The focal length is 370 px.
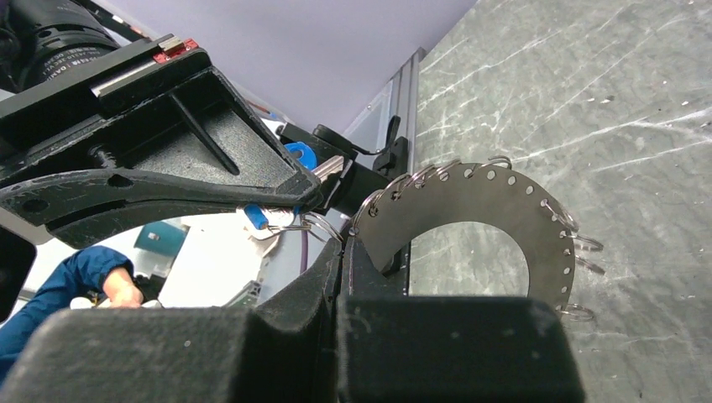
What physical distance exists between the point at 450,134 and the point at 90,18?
0.33 meters

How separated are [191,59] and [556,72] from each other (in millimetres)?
285

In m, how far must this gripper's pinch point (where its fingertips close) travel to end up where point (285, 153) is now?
0.05

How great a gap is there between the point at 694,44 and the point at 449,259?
0.22 m

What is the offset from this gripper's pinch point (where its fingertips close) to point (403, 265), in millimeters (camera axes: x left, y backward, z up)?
(-48, -225, -49)

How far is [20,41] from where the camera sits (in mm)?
180

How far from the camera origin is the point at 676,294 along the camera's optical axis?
0.566 ft

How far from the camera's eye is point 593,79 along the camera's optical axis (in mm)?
271

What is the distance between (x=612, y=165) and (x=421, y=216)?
0.502 feet

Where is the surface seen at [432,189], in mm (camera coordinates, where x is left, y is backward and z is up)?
(-30, -155, 4)

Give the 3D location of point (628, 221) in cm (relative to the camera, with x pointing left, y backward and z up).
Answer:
(-15.1, -20.5, -1.2)

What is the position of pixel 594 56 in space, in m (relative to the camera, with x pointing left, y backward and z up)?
(-0.180, -0.279, 0.111)

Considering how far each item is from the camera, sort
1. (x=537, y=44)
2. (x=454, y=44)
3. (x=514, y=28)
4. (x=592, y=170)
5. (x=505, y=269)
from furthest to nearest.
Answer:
(x=454, y=44)
(x=514, y=28)
(x=537, y=44)
(x=505, y=269)
(x=592, y=170)

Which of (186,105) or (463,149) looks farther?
(463,149)

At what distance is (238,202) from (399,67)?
21.42 inches

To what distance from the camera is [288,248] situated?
2.471 feet

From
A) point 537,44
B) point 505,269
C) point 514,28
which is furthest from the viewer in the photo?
point 514,28

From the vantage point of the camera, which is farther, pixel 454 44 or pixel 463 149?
pixel 454 44

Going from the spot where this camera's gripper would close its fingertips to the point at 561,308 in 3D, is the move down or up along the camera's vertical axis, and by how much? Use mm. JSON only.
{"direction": "down", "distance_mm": 33}

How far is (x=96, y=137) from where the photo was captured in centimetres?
15.1

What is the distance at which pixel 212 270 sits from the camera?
2480 mm

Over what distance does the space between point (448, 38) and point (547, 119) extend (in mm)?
293

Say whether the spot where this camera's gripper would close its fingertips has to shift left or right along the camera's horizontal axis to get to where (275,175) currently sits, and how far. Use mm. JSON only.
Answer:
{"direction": "left", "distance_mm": 32}

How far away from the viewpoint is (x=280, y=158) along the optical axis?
16.3cm

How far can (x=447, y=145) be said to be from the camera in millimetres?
407

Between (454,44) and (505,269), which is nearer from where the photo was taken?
(505,269)

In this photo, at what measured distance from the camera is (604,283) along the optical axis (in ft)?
0.66
